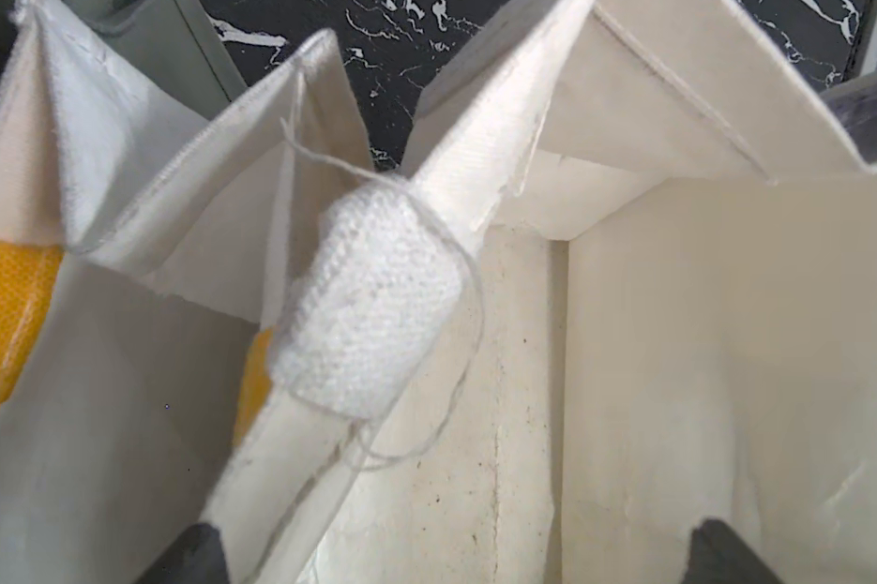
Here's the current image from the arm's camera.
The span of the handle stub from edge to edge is 0.026 metres.
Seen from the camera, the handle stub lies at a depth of 0.108 metres.
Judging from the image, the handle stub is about 0.037 metres long.
